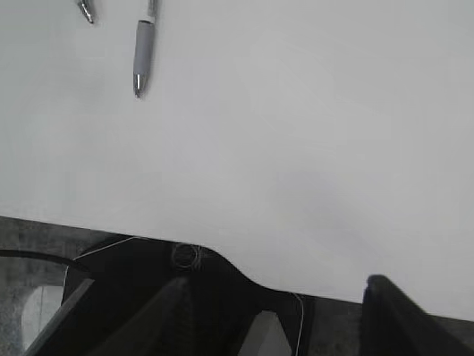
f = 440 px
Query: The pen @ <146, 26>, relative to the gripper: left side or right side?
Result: Left.
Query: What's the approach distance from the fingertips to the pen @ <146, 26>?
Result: ~25.3 centimetres.
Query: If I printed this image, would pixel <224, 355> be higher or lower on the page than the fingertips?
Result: Lower.
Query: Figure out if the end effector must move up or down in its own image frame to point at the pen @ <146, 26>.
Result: Up.
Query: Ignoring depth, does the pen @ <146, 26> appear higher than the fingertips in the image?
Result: Yes.
